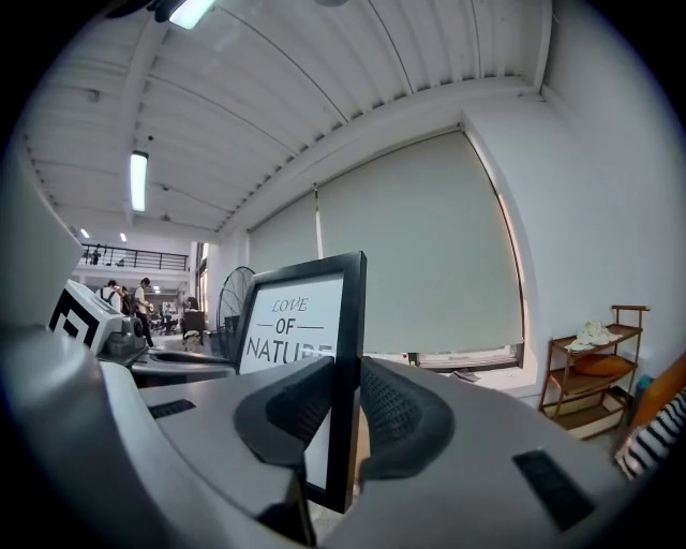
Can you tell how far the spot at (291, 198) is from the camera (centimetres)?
236 centimetres.

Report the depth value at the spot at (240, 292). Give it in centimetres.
283 centimetres.

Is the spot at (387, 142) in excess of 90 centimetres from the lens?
Yes.

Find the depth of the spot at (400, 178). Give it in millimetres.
1559 millimetres.

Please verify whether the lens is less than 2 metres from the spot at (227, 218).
No.

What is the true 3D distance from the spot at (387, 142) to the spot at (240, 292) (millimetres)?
3392 millimetres.

